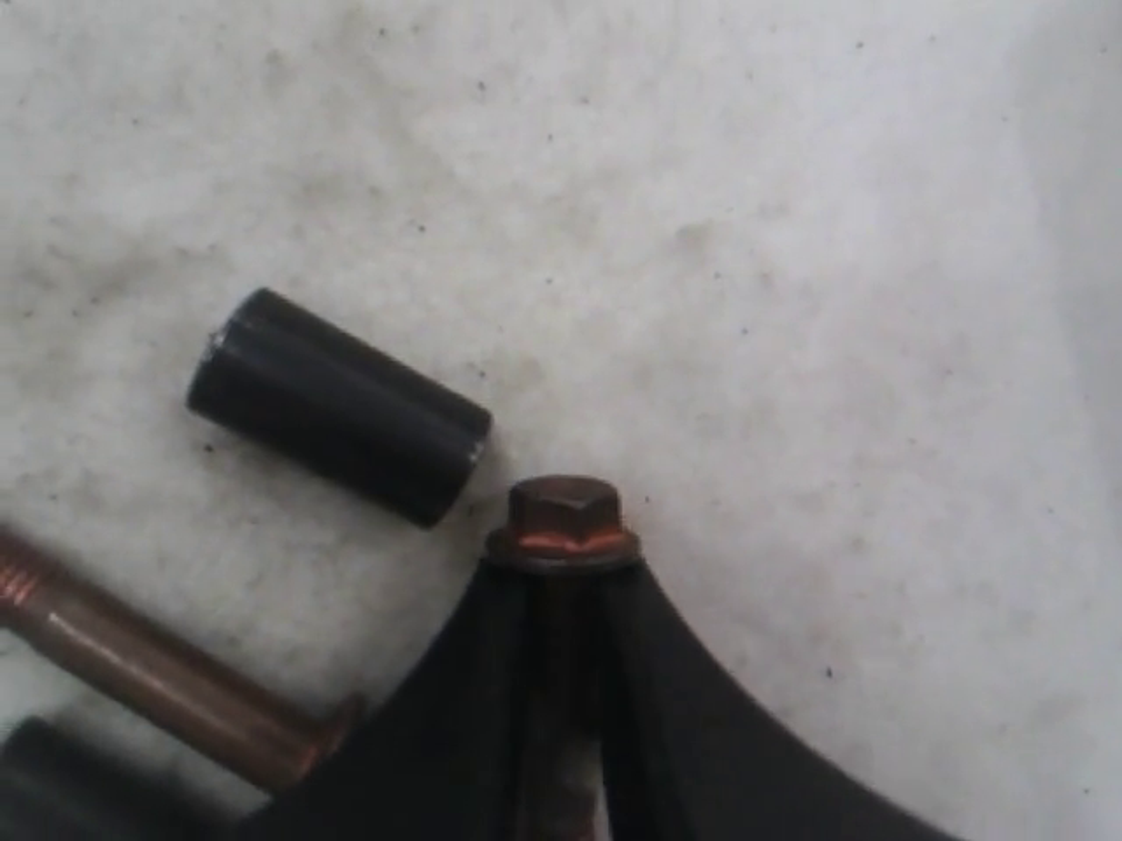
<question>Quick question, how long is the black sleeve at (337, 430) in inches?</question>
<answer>1.3 inches</answer>
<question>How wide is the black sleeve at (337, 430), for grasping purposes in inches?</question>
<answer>0.6 inches</answer>
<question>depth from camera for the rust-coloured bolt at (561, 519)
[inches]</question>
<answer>4.1 inches</answer>
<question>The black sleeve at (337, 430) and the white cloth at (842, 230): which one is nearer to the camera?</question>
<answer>The black sleeve</answer>
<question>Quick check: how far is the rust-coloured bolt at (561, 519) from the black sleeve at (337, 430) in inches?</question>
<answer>1.1 inches</answer>
